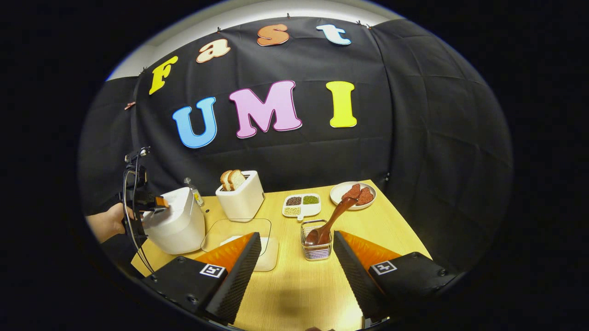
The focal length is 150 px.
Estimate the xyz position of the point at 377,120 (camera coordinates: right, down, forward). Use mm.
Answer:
(496, -335, 742)

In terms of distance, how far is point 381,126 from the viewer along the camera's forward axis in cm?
75.8

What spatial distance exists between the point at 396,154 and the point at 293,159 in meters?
0.671

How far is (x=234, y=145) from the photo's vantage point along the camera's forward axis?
0.756 m

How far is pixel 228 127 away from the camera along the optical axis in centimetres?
71.6

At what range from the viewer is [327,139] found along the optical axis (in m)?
0.776

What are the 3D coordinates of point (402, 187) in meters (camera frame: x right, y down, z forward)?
(0.715, 0.136, 0.782)

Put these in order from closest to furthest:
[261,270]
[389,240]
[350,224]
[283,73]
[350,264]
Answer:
[350,264]
[261,270]
[389,240]
[350,224]
[283,73]

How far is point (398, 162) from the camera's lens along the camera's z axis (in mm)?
789

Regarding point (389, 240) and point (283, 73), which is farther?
point (283, 73)

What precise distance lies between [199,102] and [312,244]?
922 mm

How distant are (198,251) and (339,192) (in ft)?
2.187

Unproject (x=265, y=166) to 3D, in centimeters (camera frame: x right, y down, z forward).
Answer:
(-16.6, -2.0, 81.2)

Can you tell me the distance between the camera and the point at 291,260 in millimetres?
338

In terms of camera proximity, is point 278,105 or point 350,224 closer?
point 350,224

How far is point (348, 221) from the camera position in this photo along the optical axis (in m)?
0.467

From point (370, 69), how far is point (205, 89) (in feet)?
3.254

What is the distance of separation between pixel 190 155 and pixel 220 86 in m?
0.493

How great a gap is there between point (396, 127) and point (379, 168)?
33.4cm

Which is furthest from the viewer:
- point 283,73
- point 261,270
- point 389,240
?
point 283,73

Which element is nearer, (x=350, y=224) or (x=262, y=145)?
(x=350, y=224)

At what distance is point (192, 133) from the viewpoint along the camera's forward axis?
2.225 ft

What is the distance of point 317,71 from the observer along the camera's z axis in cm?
62.7
